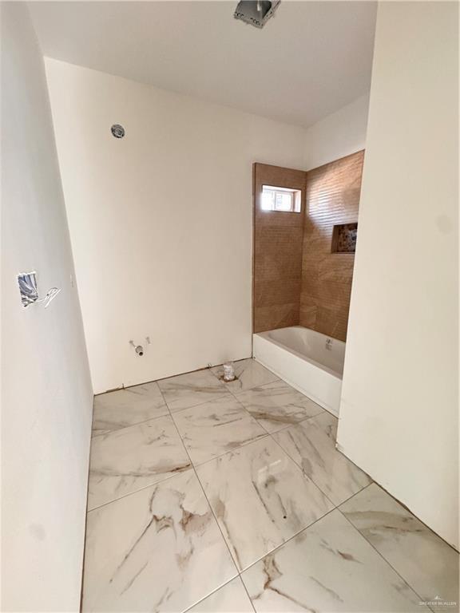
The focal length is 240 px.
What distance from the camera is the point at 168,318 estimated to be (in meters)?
2.36

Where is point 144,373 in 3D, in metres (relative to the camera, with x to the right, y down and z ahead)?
(-0.84, 0.66, 2.35)

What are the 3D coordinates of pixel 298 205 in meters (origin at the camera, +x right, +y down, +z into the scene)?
(0.79, -1.17, 2.76)

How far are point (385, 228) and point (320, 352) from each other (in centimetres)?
182

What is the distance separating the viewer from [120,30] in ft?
4.78

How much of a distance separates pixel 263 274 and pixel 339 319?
3.10ft

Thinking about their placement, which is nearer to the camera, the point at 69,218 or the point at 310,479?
the point at 310,479

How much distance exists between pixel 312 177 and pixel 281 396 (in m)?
2.34

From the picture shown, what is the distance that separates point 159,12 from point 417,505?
2954mm

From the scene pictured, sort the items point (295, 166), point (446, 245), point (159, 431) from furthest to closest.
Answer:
point (295, 166) > point (159, 431) > point (446, 245)

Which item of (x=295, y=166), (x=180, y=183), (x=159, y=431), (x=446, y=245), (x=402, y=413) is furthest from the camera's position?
(x=295, y=166)

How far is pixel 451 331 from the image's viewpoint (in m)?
0.98

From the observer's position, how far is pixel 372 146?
1.18 m

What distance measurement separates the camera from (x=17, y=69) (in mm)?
1003

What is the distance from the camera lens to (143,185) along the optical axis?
203 centimetres

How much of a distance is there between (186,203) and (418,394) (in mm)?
2182

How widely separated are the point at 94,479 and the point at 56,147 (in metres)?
2.25

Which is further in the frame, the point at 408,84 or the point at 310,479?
the point at 310,479

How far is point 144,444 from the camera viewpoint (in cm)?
163

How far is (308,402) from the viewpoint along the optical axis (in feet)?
6.73

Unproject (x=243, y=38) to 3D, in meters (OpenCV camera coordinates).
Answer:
(0.09, -1.70, 1.52)

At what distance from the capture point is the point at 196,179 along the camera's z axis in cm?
222

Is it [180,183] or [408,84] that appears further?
[180,183]
